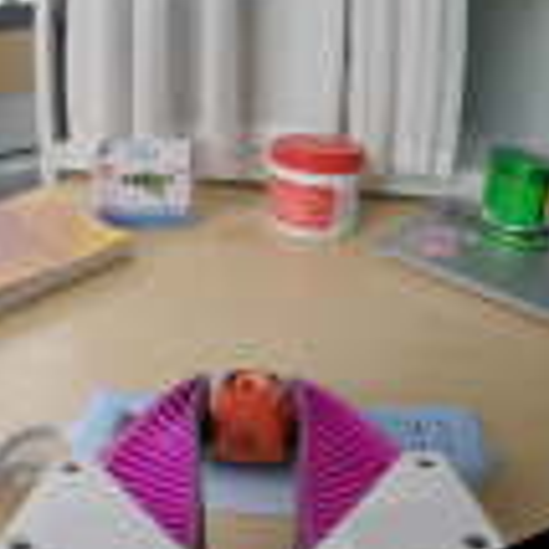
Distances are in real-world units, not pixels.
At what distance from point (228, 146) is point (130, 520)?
18.30 inches

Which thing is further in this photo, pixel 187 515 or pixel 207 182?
pixel 207 182

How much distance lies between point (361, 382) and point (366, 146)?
0.968 feet

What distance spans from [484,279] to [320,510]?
1.056ft

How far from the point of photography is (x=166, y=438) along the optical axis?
0.366ft

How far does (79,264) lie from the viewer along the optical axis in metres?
0.34

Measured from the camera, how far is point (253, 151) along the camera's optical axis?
536 millimetres

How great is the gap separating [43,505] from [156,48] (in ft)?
1.59

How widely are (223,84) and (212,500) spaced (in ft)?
1.40

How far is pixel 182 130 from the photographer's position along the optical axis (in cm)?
50.9

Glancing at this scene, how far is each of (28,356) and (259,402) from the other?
0.662ft

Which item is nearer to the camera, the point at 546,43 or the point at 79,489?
the point at 79,489

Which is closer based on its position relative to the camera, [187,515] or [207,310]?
[187,515]

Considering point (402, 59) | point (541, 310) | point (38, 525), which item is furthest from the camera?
point (402, 59)

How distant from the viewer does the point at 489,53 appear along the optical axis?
32.62 inches

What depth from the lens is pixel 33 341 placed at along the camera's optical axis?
27.5 cm

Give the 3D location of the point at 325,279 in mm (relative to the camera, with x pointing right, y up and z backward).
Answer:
(44, -5, -381)

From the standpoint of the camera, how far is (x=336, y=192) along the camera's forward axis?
0.42m

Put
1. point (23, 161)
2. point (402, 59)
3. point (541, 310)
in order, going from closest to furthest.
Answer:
point (541, 310), point (402, 59), point (23, 161)

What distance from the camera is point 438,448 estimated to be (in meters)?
0.18

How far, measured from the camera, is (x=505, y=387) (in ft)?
0.86

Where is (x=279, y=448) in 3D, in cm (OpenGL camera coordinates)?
(0.2, -5.6, -13.6)

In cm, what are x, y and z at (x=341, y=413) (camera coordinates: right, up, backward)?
(2.0, -4.1, -12.9)
